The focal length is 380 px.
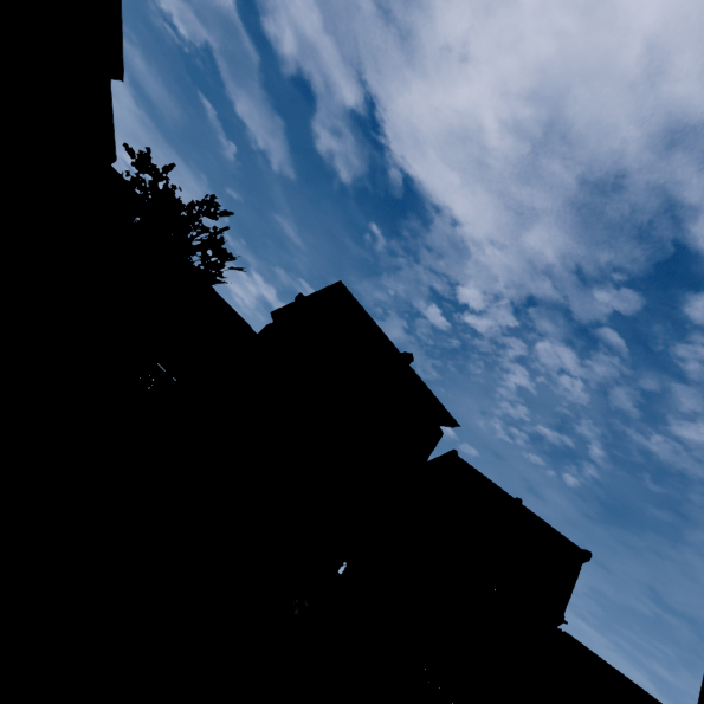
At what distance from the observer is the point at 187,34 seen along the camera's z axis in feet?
238

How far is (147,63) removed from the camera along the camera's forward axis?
2824 inches

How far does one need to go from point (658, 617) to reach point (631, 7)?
419ft

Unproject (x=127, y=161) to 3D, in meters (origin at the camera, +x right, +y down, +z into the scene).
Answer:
(-45.30, -38.58, 75.05)

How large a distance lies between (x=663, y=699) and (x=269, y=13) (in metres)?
158

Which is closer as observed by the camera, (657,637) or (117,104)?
(117,104)

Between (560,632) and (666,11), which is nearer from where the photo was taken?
(560,632)

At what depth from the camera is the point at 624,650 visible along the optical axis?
8079 cm

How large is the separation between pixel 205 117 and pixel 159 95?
891 cm

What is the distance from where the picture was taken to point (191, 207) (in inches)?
403

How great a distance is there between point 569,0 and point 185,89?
3244 inches

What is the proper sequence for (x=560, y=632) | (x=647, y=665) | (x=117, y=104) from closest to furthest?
(x=560, y=632)
(x=117, y=104)
(x=647, y=665)

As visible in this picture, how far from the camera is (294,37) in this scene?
77911 mm

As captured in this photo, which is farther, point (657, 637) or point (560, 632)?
point (657, 637)

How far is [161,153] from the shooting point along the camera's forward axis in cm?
7705

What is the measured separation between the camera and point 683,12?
75.3 m

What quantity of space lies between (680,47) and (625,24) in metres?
12.5

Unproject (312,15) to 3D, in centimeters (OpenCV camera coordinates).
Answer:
(-818, -7044, 7706)

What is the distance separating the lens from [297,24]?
253ft

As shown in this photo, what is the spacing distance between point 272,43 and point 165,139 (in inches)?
1190

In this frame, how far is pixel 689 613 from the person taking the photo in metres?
80.6

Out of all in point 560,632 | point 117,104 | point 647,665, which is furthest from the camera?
point 647,665

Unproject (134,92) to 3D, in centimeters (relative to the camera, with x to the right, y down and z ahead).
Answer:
(-4250, -5076, 7232)
